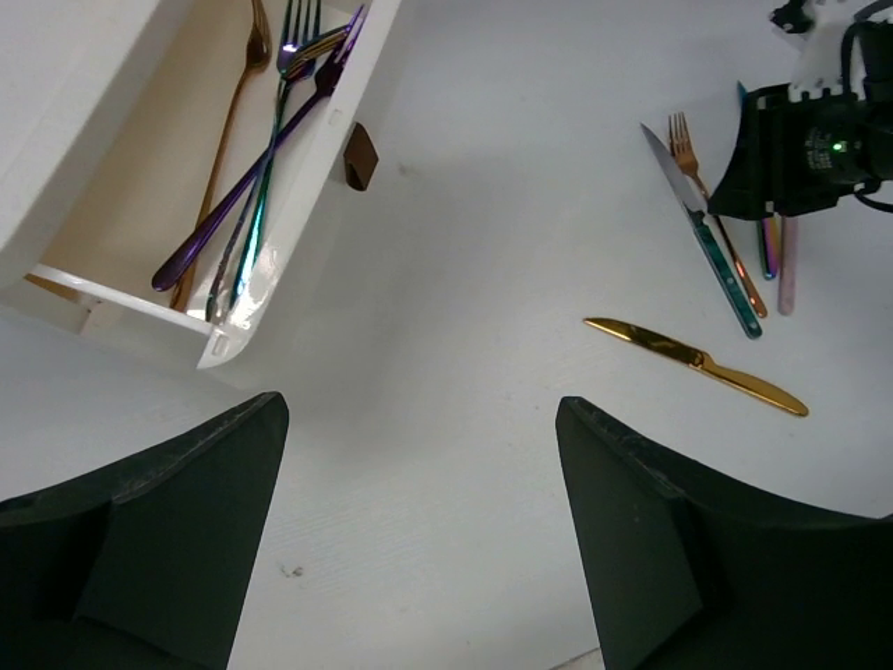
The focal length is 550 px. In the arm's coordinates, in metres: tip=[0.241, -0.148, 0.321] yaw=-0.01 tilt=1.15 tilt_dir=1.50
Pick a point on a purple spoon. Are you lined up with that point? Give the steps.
Purple spoon: at (180, 263)
Where the gripper would land if it went straight down: (388, 462)
Gap right in the image ≈ -0.119 m
Gap up in the image ≈ 0.096 m
Image right, in the arm's axes = (cos(yaw), sin(yaw)) = (cos(-0.01), sin(-0.01)) = (1.000, -0.010)
Image up, in the arm's axes = (-sin(yaw), cos(yaw)) = (0.010, 1.000)
Move = gap right × image right + gap up × image up = -0.119 × (1.000, -0.010) + 0.096 × (0.010, 1.000) = (-0.118, 0.097) m
New position = tip + move = (0.241, -0.148) + (-0.118, 0.097) = (0.123, -0.051) m
Distance to move = √((-0.118)² + 0.097²) = 0.153 m
Lined up (within 0.02 m)? 0.153 ≥ 0.02, so no
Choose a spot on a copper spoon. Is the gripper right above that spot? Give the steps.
Copper spoon: at (225, 140)
Where the gripper would land if it went straight down: (388, 462)
Gap right in the image ≈ -0.108 m
Gap up in the image ≈ 0.181 m
Image right, in the arm's axes = (cos(yaw), sin(yaw)) = (cos(-0.01), sin(-0.01)) = (1.000, -0.010)
Image up, in the arm's axes = (-sin(yaw), cos(yaw)) = (0.010, 1.000)
Move = gap right × image right + gap up × image up = -0.108 × (1.000, -0.010) + 0.181 × (0.010, 1.000) = (-0.106, 0.182) m
New position = tip + move = (0.241, -0.148) + (-0.106, 0.182) = (0.135, 0.034) m
Distance to move = √((-0.106)² + 0.182²) = 0.211 m
Lined up (within 0.02 m)? 0.211 ≥ 0.02, so no
